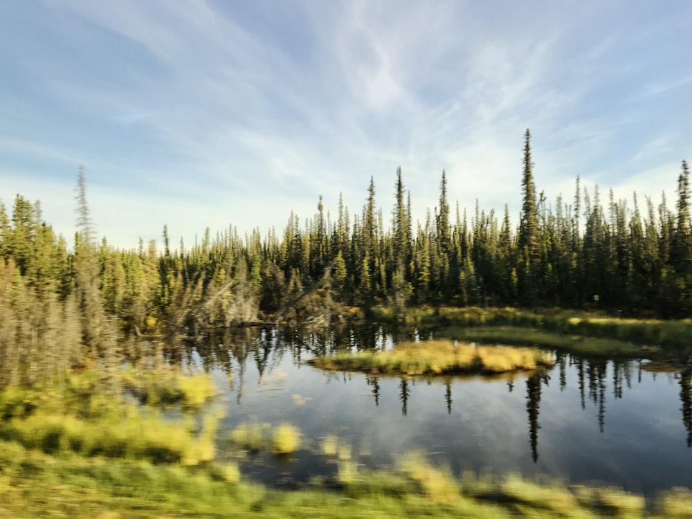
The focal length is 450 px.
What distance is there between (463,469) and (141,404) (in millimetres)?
15564

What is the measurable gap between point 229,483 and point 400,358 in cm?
2254

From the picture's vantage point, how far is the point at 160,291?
57062 millimetres

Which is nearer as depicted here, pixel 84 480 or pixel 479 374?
pixel 84 480

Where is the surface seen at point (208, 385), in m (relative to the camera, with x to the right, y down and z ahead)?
(-7.70, 7.08, 25.38)

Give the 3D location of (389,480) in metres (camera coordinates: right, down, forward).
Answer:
(1.25, 6.38, 13.06)

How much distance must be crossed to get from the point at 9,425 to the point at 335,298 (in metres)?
55.9

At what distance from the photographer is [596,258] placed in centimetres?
6519

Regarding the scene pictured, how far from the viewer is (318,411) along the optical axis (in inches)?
900

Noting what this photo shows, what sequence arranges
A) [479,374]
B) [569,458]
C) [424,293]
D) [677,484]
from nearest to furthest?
[677,484]
[569,458]
[479,374]
[424,293]

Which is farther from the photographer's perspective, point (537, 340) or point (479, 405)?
point (537, 340)

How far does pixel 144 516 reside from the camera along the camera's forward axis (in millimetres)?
9500

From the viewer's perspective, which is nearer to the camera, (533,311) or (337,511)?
(337,511)

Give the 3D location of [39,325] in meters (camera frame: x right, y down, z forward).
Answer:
(-14.76, 3.18, 21.78)

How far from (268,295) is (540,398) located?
5160 centimetres

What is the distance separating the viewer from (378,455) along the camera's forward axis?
54.3 ft

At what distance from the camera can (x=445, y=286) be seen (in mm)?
75562

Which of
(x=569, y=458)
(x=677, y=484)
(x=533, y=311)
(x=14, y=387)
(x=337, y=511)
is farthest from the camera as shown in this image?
(x=533, y=311)

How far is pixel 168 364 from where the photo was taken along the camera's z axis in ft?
107

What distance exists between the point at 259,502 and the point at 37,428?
9.53 meters

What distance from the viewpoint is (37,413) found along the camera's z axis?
17406 mm

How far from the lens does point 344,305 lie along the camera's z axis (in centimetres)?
7262

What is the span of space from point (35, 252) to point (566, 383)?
60.3 m
